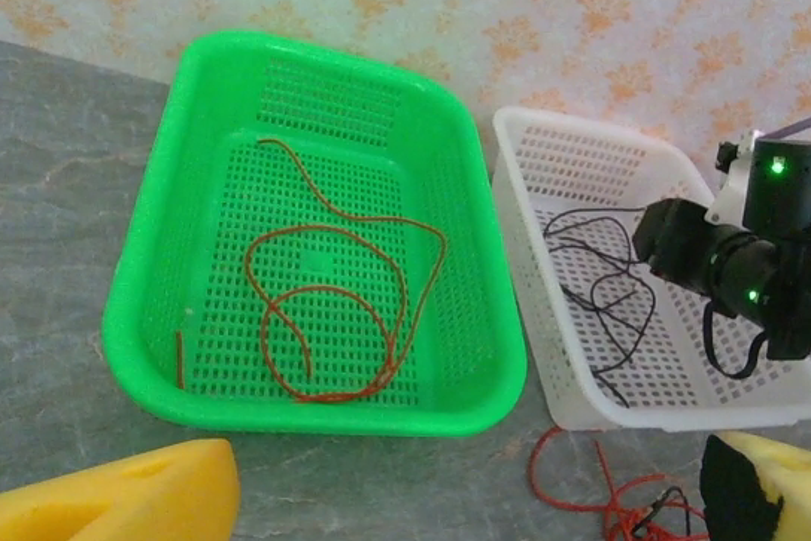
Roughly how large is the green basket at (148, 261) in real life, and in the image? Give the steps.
Physical size ≈ 26.7 cm
Edge pixels: (128, 228), (500, 238)
Size in the image = √((500 - 128)² + (238 - 228)²) = 372 px
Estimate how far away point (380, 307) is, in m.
0.509
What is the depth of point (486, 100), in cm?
63.7
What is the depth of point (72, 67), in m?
0.554
